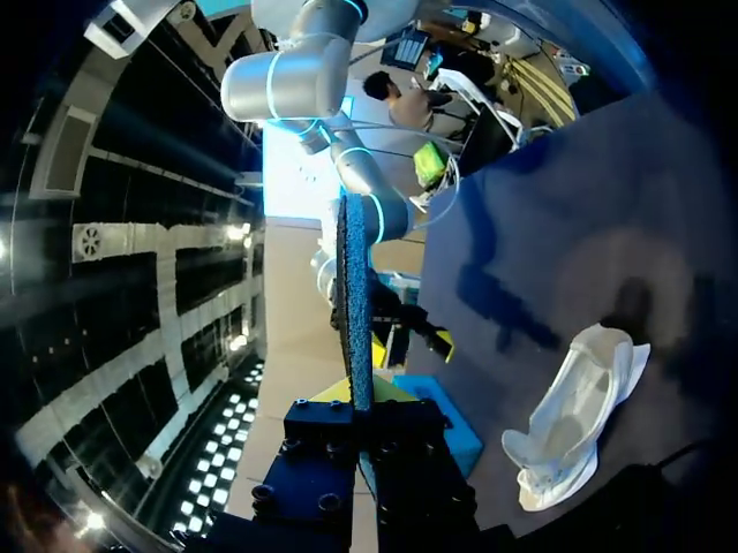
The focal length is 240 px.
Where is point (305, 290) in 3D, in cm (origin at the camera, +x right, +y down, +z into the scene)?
(-62.8, 8.7, 241.8)

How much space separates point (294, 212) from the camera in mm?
1923

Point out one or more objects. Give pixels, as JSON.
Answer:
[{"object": "insole", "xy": [355, 288]}]

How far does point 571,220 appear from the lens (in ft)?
0.900

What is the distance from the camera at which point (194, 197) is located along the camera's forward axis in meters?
4.235

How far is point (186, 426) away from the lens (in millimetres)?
3717

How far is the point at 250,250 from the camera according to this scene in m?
6.904

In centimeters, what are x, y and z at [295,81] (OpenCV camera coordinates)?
(-9.0, -25.5, 22.1)

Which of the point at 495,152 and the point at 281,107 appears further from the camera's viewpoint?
the point at 495,152

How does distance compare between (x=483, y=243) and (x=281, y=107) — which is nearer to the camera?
(x=281, y=107)

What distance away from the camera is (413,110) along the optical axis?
136.8 centimetres

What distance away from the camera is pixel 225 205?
558.1 cm

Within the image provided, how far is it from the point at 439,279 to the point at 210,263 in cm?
623.2

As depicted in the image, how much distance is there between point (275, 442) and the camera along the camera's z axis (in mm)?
1850

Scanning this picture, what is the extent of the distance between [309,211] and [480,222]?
1.629 meters

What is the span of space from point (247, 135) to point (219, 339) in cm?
585.8

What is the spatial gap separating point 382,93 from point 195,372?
20.911 ft

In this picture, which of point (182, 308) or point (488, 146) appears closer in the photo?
point (488, 146)
